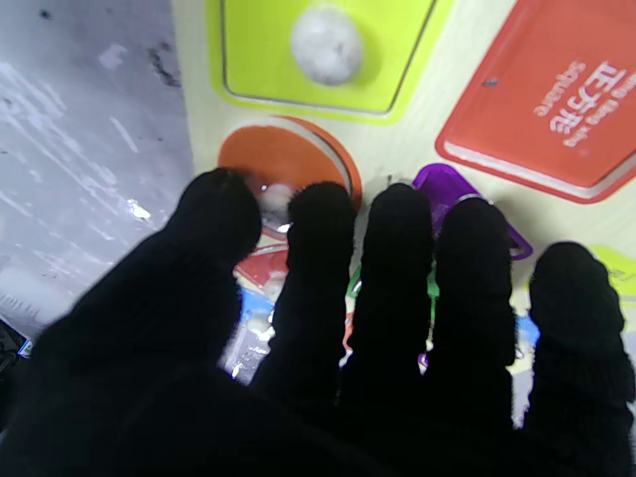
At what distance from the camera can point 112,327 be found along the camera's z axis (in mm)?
66

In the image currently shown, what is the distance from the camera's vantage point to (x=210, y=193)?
9.0cm

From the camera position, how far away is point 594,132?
0.079m

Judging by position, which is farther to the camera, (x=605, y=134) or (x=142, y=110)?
(x=142, y=110)

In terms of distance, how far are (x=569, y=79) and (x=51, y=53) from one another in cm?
12.7

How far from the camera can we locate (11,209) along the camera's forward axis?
17.8 centimetres

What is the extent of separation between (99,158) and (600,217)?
163 millimetres

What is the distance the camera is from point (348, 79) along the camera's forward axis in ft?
0.253

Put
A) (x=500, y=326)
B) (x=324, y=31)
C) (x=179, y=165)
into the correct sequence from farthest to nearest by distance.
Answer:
(x=179, y=165), (x=500, y=326), (x=324, y=31)

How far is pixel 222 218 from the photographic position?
8.6cm

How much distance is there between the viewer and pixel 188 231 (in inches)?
3.19

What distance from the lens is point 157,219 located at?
6.14 inches

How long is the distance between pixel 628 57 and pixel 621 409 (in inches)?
3.10

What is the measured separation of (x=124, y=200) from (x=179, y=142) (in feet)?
0.165

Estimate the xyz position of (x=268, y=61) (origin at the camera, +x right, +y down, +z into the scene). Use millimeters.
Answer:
(-11, -40, 82)

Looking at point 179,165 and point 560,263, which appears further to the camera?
point 179,165

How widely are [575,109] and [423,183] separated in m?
0.038

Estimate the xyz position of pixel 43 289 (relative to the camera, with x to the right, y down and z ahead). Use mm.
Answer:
(-190, 35, 267)

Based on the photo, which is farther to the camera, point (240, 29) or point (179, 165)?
point (179, 165)

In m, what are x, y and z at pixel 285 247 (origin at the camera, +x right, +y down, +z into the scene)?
(-0.012, 0.003, 0.144)

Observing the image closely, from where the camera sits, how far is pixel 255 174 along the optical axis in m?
0.112

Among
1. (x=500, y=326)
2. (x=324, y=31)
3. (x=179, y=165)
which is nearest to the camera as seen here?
(x=324, y=31)
